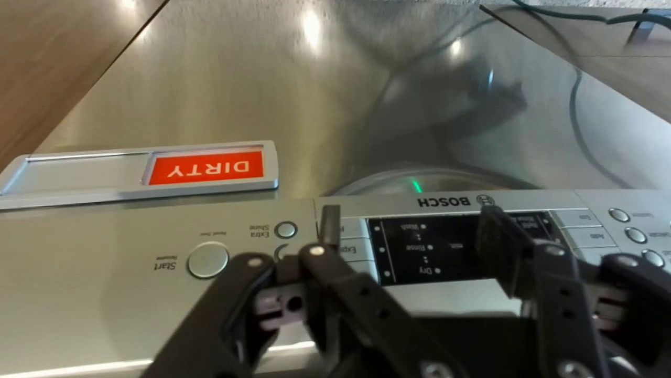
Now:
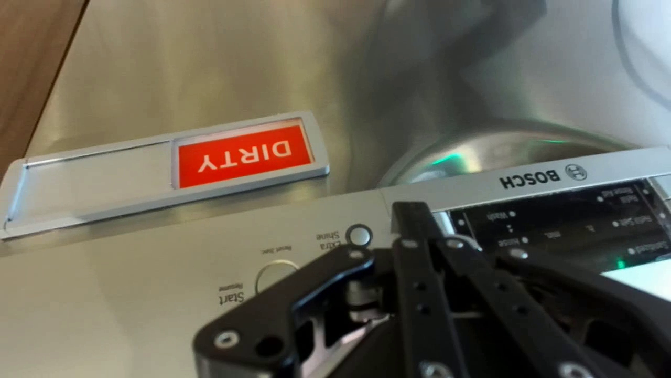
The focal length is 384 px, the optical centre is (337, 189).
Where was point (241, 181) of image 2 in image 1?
[201, 185]
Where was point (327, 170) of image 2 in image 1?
[275, 183]
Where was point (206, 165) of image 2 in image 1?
[175, 172]
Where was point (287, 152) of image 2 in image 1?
[245, 169]
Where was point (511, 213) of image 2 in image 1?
[422, 226]
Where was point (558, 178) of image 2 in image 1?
[468, 203]
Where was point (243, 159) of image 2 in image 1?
[207, 171]
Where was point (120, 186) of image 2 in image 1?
[100, 180]
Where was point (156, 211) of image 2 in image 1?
[124, 202]
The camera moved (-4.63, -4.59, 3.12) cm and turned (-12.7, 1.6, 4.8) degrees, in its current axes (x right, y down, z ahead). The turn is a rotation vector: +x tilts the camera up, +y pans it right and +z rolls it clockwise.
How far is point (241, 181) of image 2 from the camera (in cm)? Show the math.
In image 1: (201, 185)
Lens distortion: small
Without the rotation = (201, 185) rotated by (12.7, -1.6, -4.8) degrees = (182, 110)
Shift in y = 110 − 181 = -71 px
Pixels from centre = 110 − 189 = -79 px
Depth = (focal length × move down − pixels from centre × move ahead) / shift = (384 × (-4.59) − (-79) × 3.12) / (-71) = (-1762.56 − (-246.48)) / (-71) = -1516.08 / (-71) = 21.4 cm
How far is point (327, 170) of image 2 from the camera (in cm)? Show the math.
In image 1: (275, 183)
Lens distortion: small
Without the rotation = (275, 183) rotated by (12.7, -1.6, -4.8) degrees = (258, 102)
Shift in x = 258 − 327 = -69 px
Pixels from centre = 258 − 337 = -79 px
Depth = (focal length × move right − pixels from centre × move ahead) / shift = (384 × (-4.63) − (-79) × 3.12) / (-69) = (-1777.92 − (-246.48)) / (-69) = -1531.44 / (-69) = 22.2 cm
